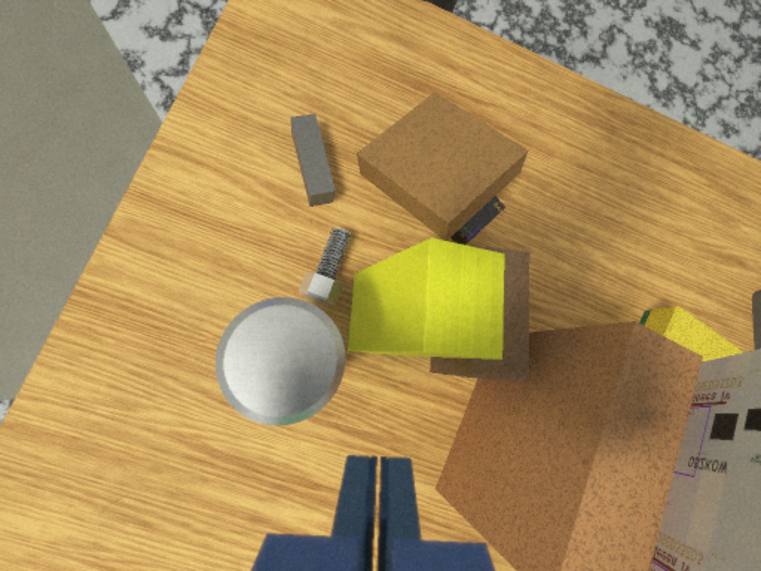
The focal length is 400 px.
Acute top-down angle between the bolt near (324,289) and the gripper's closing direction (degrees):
74
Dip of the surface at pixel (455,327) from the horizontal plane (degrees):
13
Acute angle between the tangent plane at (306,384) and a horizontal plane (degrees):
0
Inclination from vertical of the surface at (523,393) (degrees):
0
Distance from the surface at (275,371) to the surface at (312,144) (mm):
195
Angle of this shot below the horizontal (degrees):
75
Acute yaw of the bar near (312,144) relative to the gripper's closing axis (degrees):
73
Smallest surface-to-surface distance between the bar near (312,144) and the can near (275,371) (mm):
90
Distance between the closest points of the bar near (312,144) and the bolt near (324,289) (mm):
24
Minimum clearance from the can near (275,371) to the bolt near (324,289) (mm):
18
